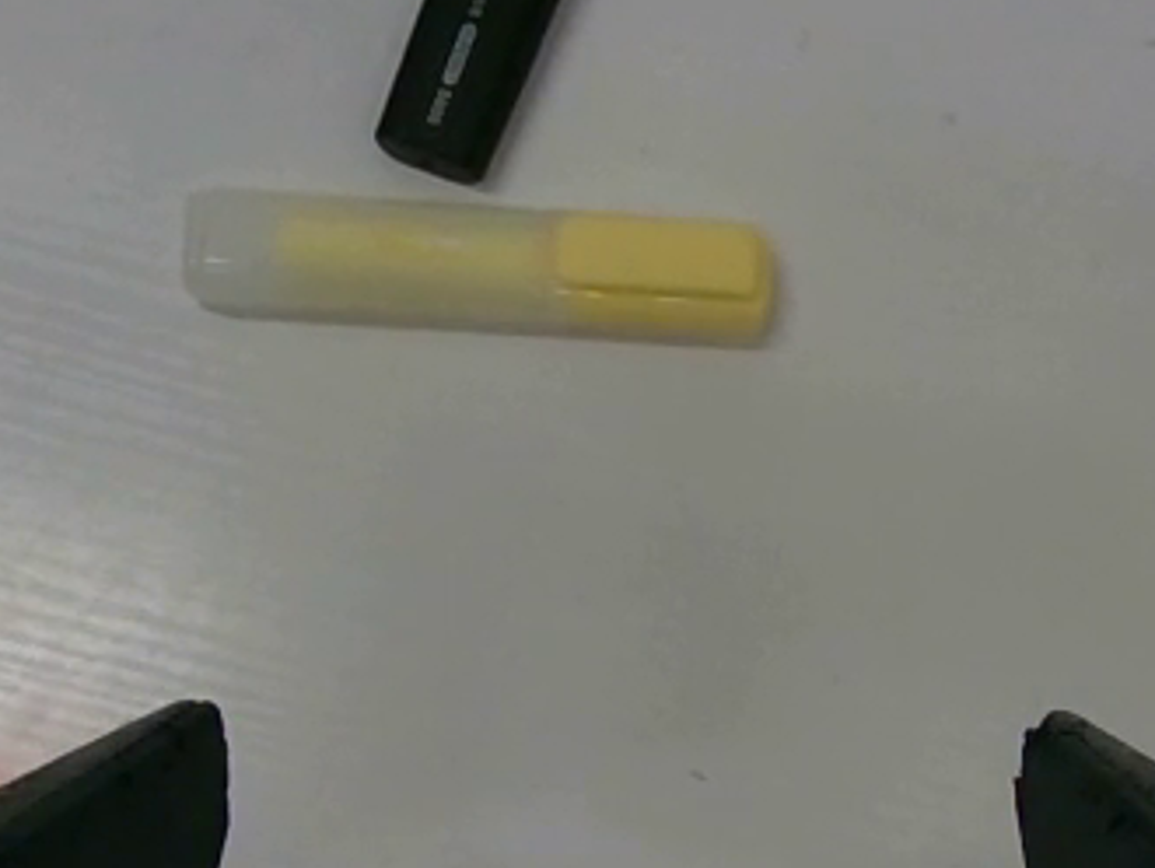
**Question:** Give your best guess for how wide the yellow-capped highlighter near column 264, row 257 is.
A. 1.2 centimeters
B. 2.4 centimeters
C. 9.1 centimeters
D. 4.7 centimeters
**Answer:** B.

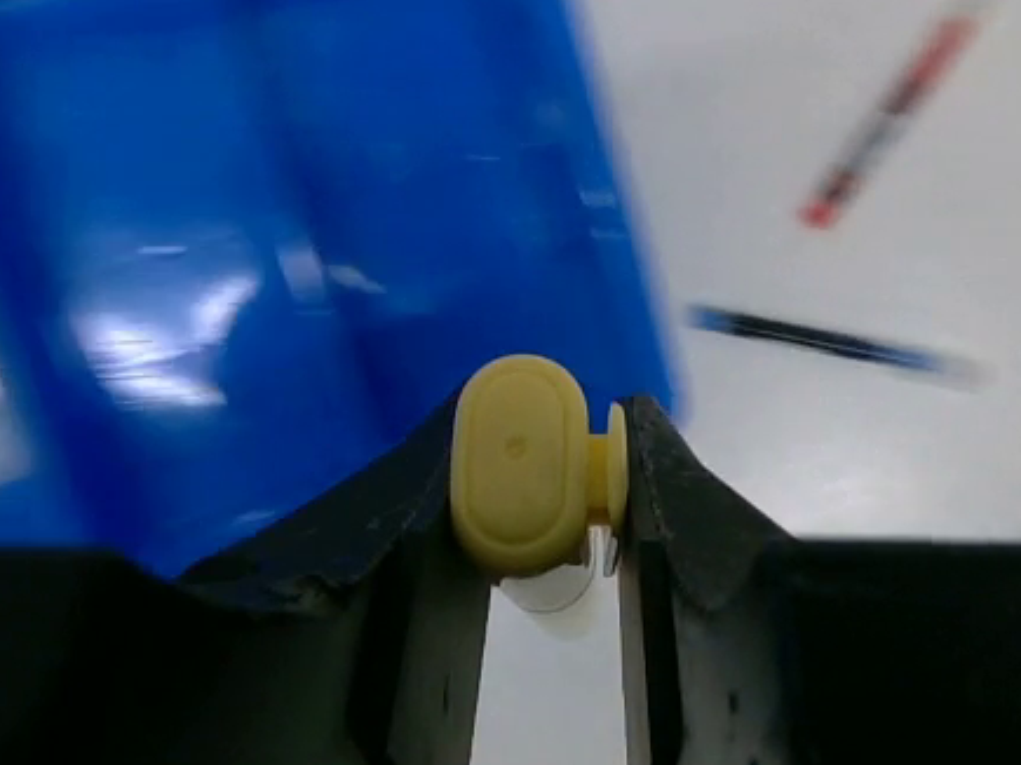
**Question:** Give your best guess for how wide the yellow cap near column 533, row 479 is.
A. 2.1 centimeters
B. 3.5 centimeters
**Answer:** A.

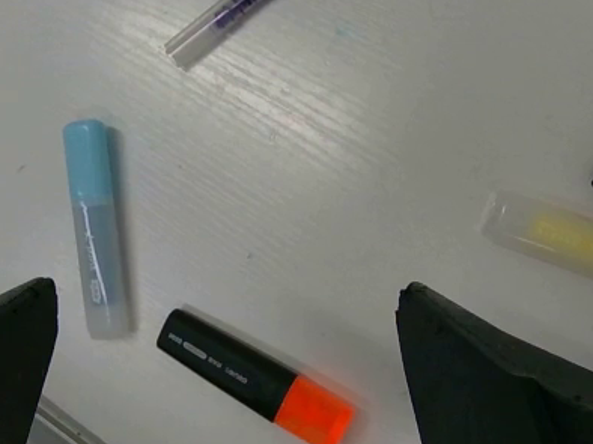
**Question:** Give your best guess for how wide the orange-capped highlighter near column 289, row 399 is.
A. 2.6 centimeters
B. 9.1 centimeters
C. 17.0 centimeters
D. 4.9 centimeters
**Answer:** A.

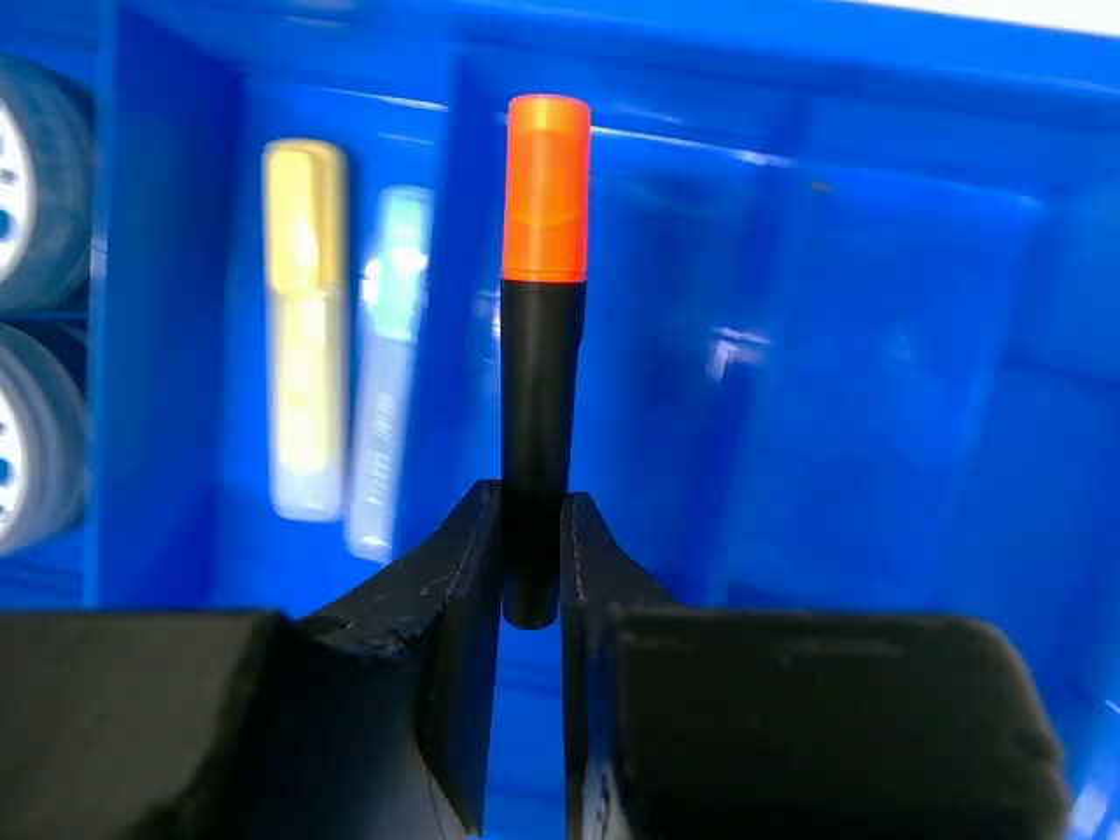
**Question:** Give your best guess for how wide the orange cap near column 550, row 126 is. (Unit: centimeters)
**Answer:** 1.3 centimeters

